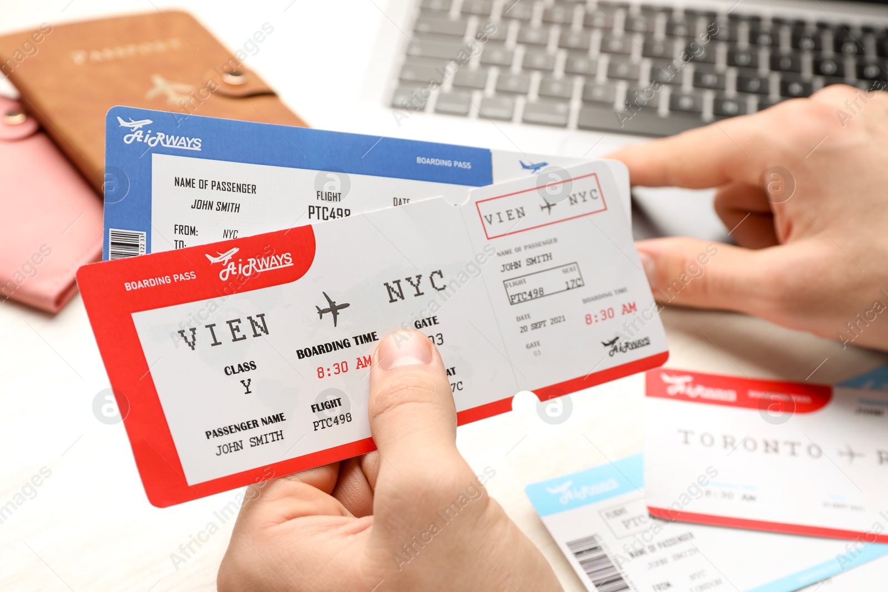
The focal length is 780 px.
est. length of the ticket stub section located at (x=566, y=278): 8 cm.
the ticket stub section located at (x=566, y=278) depth estimate: 27 cm.
the blue boarding pass located at (x=276, y=177) maximum length: 18 cm.
line length the ticket stub section located at (x=566, y=278) to the blue boarding pass located at (x=276, y=177): 11 cm.
the ticket stub section located at (x=566, y=278) span across: 5 cm.
